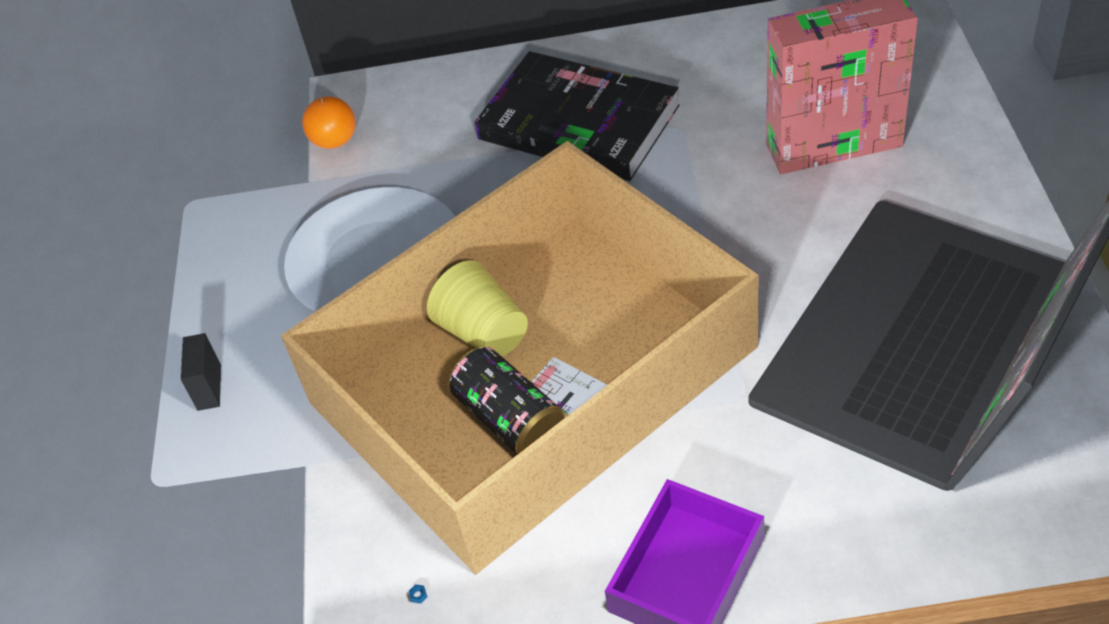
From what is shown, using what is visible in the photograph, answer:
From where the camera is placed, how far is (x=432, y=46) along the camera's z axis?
6.362 ft

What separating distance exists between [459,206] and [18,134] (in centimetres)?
205.6

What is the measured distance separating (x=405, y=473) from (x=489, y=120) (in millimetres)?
577

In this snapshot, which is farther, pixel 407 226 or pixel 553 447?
pixel 407 226

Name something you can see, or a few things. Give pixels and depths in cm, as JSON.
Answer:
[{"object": "book", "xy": [578, 112], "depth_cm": 168.4}, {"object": "can", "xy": [503, 398], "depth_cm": 135.7}]

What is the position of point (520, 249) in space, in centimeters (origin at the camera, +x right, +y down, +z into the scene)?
(-4.1, -7.4, 156.1)

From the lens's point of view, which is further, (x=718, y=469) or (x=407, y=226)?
(x=407, y=226)

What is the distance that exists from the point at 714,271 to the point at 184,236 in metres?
0.688

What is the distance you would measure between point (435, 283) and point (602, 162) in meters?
0.306

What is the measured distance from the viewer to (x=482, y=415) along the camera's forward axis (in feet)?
4.507

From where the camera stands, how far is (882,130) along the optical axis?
1592 millimetres

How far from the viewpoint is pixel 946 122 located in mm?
1641

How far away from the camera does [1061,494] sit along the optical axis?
4.228 ft

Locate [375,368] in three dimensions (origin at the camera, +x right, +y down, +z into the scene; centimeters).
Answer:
(-20.2, 6.4, 148.5)

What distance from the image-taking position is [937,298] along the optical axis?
1.446 meters

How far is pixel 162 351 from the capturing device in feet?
9.032

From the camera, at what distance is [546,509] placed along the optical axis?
4.353 ft

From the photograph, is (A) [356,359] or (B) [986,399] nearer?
(B) [986,399]
